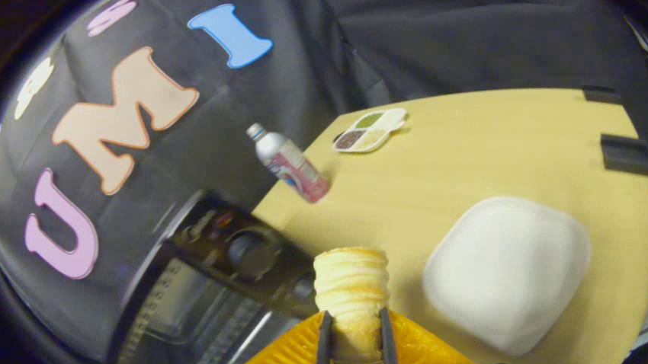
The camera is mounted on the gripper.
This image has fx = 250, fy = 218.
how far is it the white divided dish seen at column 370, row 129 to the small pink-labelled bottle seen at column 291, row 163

22.2cm

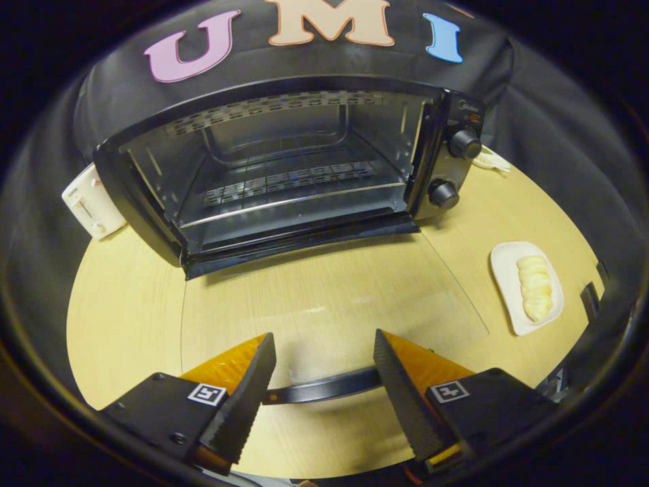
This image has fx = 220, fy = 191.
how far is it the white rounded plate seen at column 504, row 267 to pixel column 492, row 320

8.9cm

